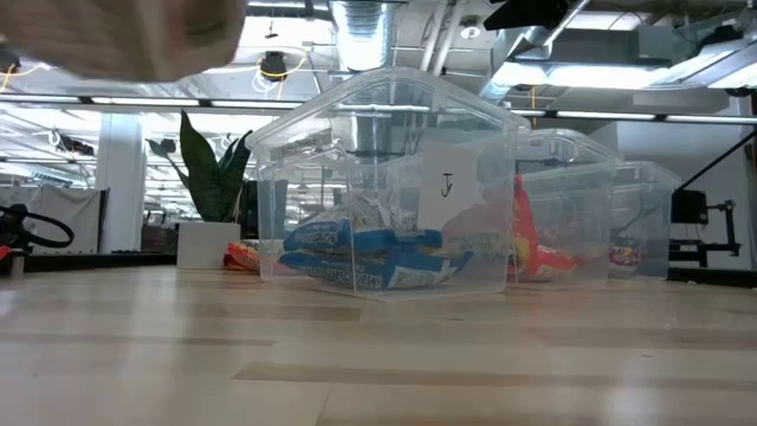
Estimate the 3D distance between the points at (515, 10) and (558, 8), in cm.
6.9
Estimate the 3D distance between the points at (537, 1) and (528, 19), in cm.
2.2
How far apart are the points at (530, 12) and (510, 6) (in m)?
0.023
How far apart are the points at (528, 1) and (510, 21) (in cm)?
3.0
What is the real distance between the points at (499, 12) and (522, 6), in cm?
2.6
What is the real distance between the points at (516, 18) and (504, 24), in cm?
1.4
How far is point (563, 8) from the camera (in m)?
0.447
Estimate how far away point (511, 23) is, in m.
0.438
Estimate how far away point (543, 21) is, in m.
0.449
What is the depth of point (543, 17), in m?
0.435
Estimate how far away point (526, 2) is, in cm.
43.7
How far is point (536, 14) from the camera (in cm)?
43.6
